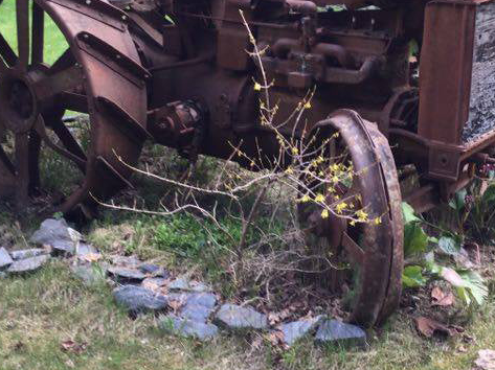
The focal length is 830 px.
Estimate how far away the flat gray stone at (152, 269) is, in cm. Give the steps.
Opposite edges: (139, 269), (167, 270)
Physical span ≈ 13.4 cm
Apparent span = sqrt((167 - 139)^2 + (270 - 269)^2) = 28 px
Distance from the camera = focal length * physical span / apparent span = 830 * 13.4 / 28 = 397.2 cm
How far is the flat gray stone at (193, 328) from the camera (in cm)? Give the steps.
Opposite edges: (163, 324), (217, 332)
Physical span ≈ 23.4 cm
Apparent span = sqrt((217 - 163)^2 + (332 - 324)^2) = 55 px
Distance from the camera = focal length * physical span / apparent span = 830 * 23.4 / 55 = 353.1 cm
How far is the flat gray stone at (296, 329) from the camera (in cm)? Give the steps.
Opposite edges: (277, 335), (320, 320)
Physical span ≈ 19.0 cm
Apparent span = sqrt((320 - 277)^2 + (335 - 320)^2) = 46 px
Distance from the camera = focal length * physical span / apparent span = 830 * 19.0 / 46 = 342.8 cm
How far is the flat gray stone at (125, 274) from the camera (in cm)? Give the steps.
Opposite edges: (106, 271), (145, 277)
Physical span ≈ 18.8 cm
Apparent span = sqrt((145 - 106)^2 + (277 - 271)^2) = 39 px
Distance from the camera = focal length * physical span / apparent span = 830 * 18.8 / 39 = 400.1 cm
